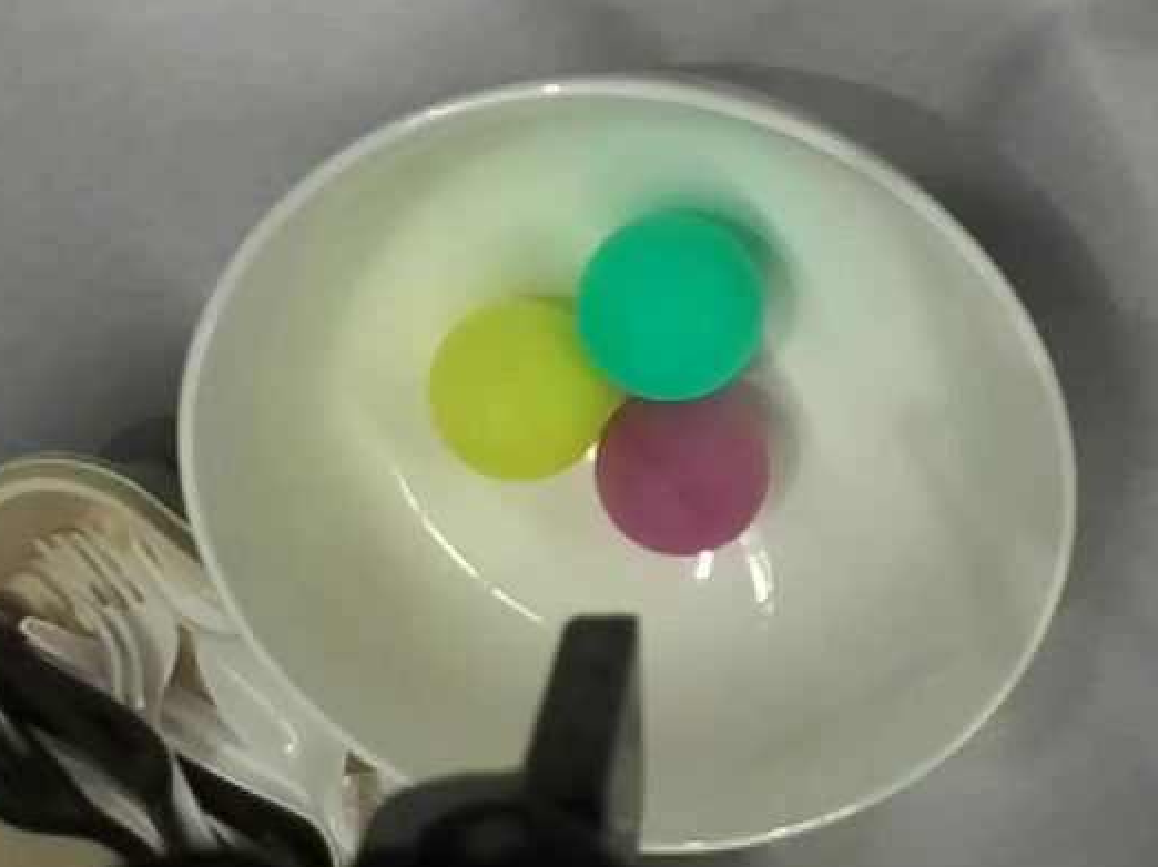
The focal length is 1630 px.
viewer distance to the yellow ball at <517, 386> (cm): 35.3
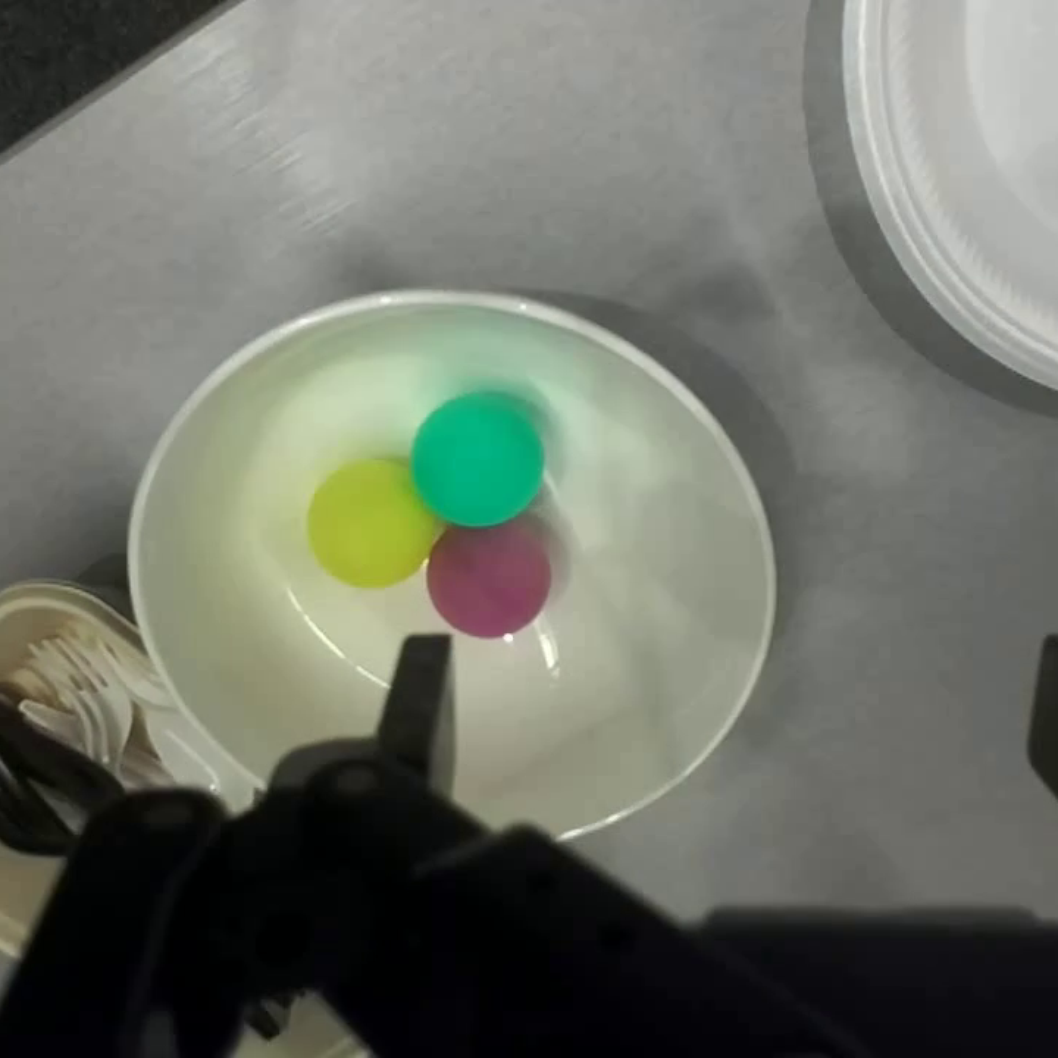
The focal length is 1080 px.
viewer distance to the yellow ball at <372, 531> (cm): 32.9
